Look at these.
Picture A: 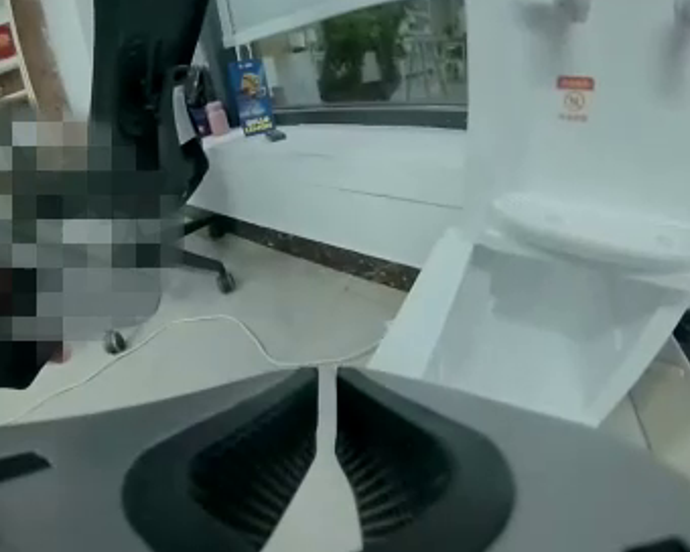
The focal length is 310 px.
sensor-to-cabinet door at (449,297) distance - 29.7 centimetres.
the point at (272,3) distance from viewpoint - 84.3 centimetres.
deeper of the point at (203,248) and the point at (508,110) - The point at (203,248).
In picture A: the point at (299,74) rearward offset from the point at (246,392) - 91.9 centimetres.
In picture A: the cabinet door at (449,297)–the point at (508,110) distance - 18.9 centimetres.
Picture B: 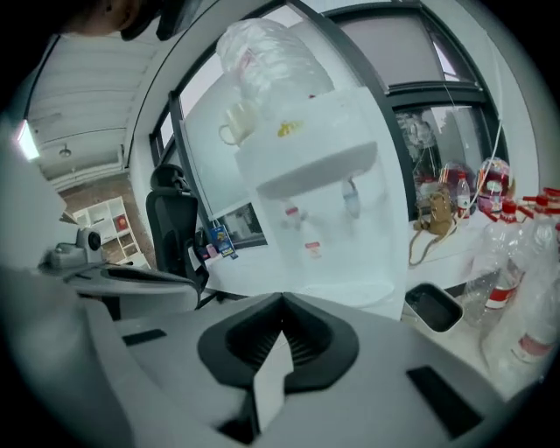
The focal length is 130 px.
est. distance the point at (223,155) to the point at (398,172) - 124.4 centimetres.
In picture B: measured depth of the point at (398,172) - 16.0 centimetres.
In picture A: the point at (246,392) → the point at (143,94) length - 80.9 centimetres.
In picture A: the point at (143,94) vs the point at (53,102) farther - The point at (53,102).
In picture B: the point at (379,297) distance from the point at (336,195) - 22.9 centimetres.
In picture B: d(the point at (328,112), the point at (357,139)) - 6.3 centimetres.
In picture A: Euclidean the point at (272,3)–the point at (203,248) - 101.5 centimetres.
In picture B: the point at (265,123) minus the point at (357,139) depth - 4.4 centimetres.
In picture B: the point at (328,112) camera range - 16.5 centimetres.
